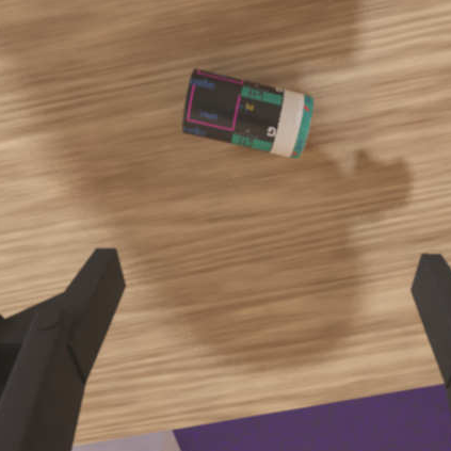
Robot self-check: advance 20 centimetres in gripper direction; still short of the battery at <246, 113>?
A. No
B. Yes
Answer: A.
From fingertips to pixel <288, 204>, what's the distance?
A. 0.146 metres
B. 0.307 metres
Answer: A.
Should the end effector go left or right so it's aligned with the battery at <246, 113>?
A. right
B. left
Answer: B.
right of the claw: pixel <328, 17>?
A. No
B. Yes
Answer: B.
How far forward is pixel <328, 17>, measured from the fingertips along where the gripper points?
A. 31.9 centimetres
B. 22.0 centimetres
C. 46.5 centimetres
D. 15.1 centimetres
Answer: D.
